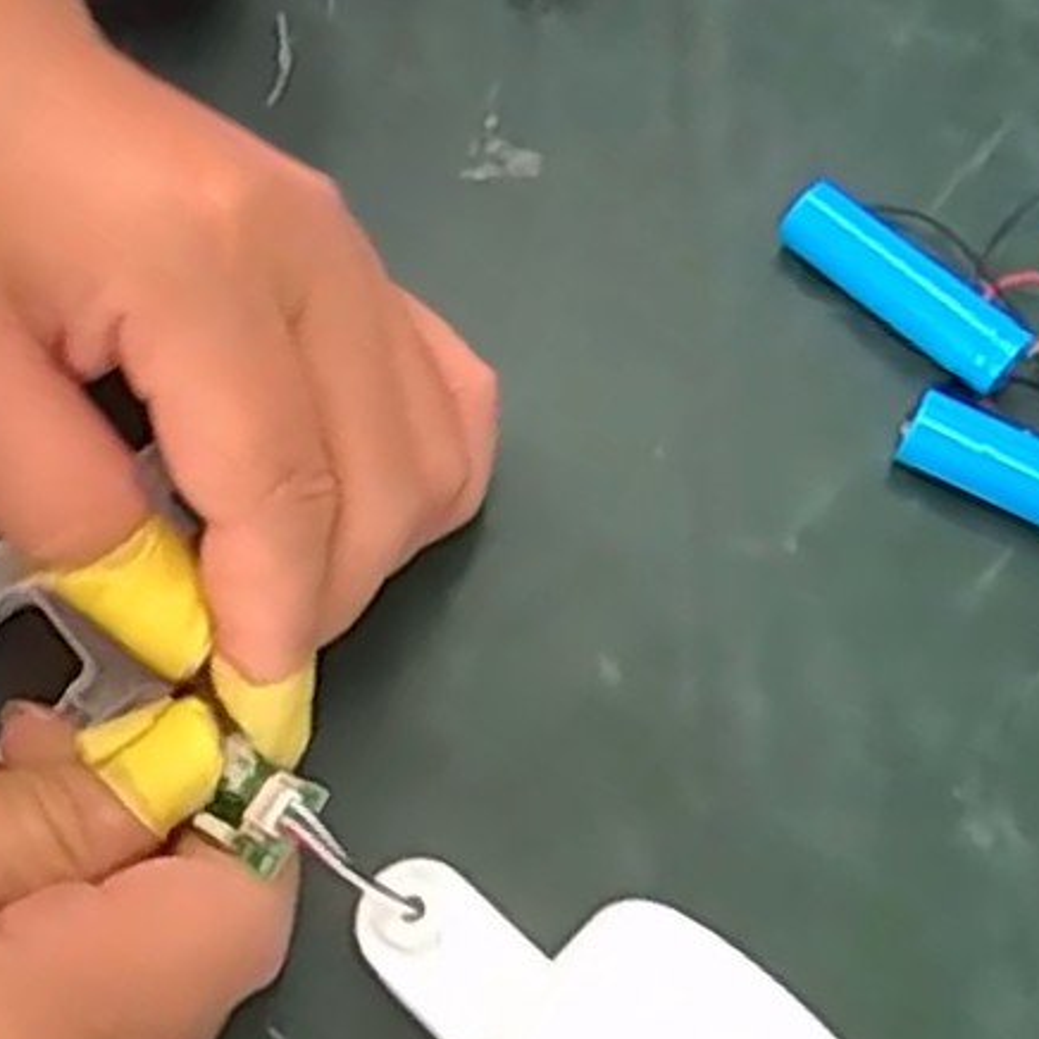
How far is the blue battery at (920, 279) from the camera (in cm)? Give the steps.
Edges: (792, 203), (1012, 367)
Actual size ≈ 5.2 cm
Size in the image = √((1012 - 792)² + (367 - 203)²) = 274 px
Focal length ≈ 1610 px
Distance from the camera = focal length × actual size / size in the image = 1610 × 5.2 / 274 = 30.6 cm
